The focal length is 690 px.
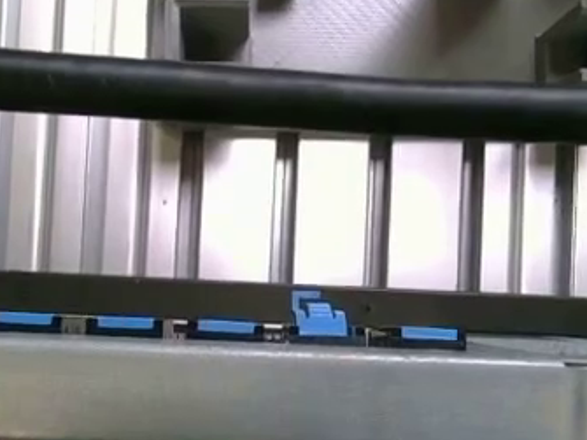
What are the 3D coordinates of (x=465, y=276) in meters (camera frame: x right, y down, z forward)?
(0.072, 0.024, 0.293)

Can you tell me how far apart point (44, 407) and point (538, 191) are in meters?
0.245

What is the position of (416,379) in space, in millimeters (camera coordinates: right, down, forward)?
(20, 27, 114)

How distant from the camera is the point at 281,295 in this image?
272 mm

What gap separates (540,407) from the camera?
4.56 inches

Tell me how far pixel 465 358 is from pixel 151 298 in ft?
0.567

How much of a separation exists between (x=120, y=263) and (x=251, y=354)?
0.588ft

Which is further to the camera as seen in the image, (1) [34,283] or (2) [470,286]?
(2) [470,286]

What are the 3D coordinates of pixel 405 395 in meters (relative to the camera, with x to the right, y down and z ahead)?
(0.019, 0.029, 0.114)

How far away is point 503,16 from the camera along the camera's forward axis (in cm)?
30.3

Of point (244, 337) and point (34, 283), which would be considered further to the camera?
point (34, 283)

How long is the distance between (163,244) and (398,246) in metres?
0.098

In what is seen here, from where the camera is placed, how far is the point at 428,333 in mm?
138

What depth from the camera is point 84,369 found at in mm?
110

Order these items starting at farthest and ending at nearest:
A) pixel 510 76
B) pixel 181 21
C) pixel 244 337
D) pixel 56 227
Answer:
1. pixel 510 76
2. pixel 56 227
3. pixel 181 21
4. pixel 244 337

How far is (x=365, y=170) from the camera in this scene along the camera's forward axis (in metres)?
0.297

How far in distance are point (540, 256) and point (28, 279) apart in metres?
0.211

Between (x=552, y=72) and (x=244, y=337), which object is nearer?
(x=244, y=337)

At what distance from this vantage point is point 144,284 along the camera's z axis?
26.8 cm

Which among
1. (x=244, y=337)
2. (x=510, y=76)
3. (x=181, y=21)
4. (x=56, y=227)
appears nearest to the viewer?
(x=244, y=337)

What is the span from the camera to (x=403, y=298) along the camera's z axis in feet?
0.896

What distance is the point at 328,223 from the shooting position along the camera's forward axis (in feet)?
0.957
